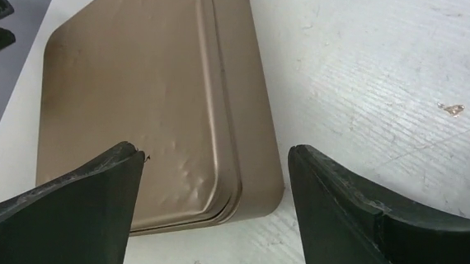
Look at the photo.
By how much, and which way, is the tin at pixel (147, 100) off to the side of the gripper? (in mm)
43 mm to the left

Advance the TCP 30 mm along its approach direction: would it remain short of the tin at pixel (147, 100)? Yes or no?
Yes

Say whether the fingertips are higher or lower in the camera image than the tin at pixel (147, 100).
Lower

